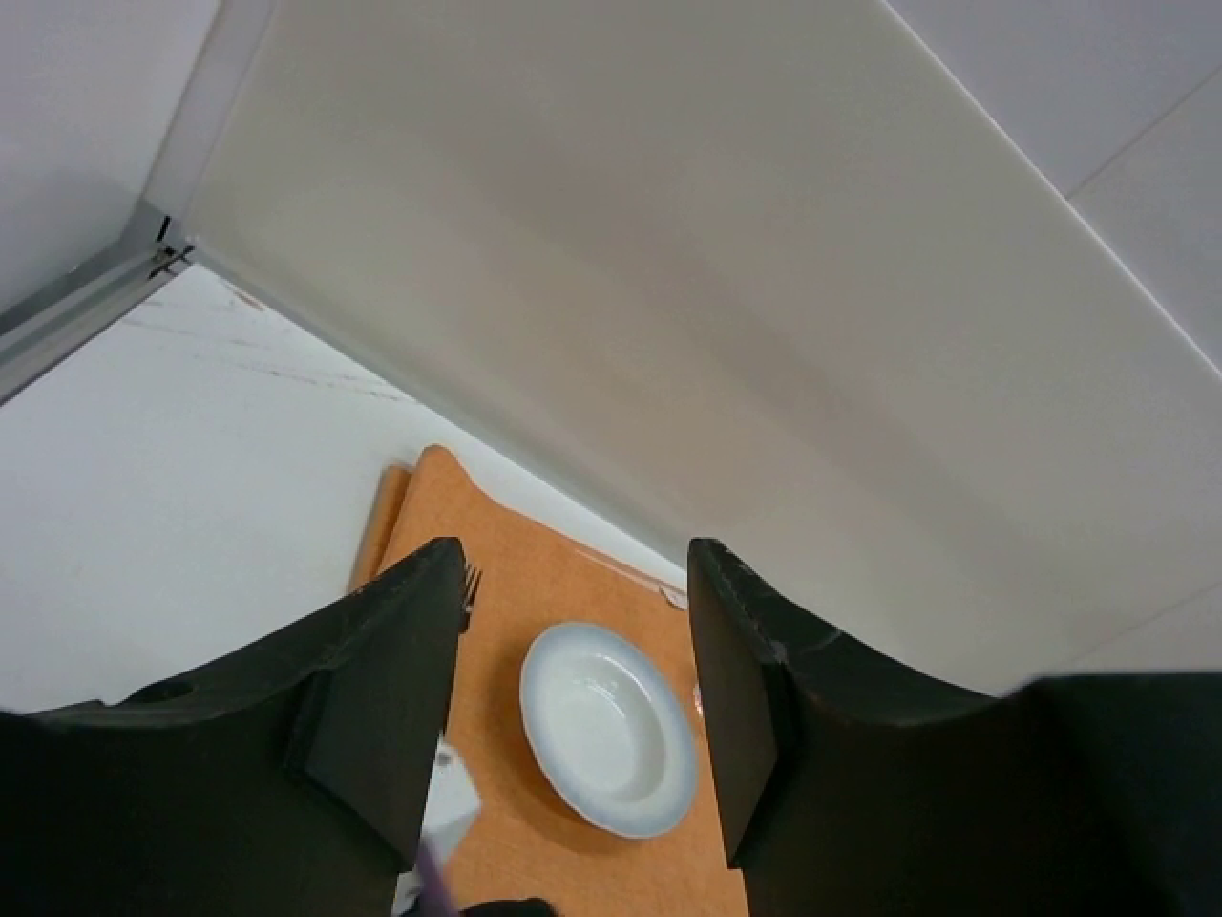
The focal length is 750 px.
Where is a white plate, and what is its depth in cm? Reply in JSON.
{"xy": [608, 734], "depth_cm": 62.3}
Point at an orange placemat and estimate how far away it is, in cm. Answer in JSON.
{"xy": [527, 849], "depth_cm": 51.2}
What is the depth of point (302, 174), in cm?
67.7
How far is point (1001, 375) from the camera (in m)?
0.751
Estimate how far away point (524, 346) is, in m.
0.765
